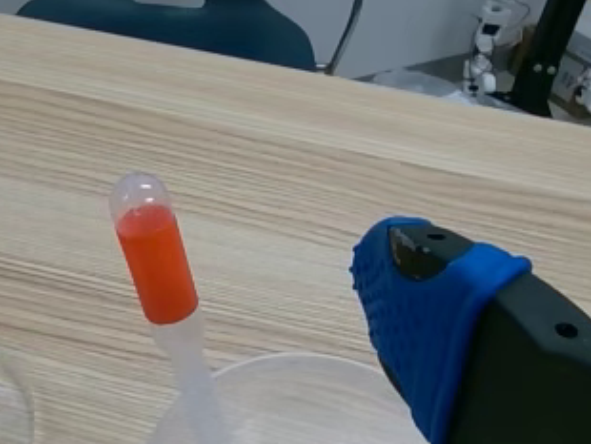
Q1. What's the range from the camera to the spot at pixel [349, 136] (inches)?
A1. About 16.6 in.

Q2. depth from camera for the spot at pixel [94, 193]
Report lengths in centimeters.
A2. About 35.2 cm.

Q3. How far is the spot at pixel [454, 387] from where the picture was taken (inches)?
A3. About 4.3 in.

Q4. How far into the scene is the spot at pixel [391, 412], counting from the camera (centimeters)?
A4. About 18.7 cm.

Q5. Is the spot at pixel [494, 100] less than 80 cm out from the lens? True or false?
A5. False.

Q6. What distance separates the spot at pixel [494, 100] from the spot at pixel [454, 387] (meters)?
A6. About 1.777 m.

